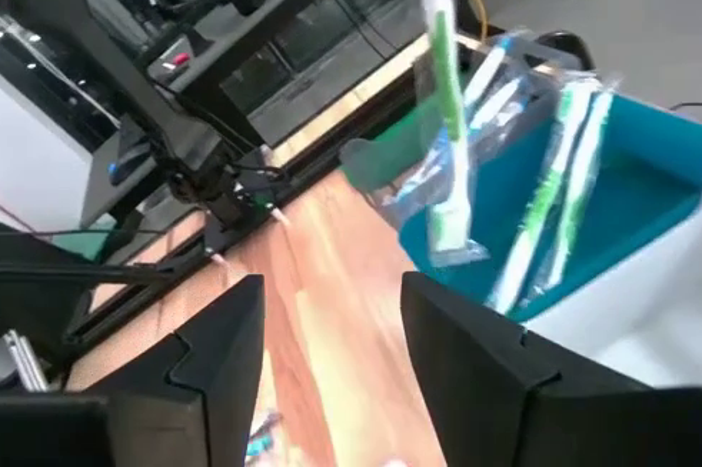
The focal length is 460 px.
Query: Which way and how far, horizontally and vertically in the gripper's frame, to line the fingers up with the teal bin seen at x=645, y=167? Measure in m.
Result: It's 0.240 m to the right and 0.032 m down.
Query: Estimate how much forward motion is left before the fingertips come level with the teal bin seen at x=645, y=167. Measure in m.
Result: Approximately 0.223 m.
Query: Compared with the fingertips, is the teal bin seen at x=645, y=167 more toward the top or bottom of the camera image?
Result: The teal bin seen at x=645, y=167 is closer to the top edge than the fingertips.
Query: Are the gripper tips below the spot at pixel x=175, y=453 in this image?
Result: No.
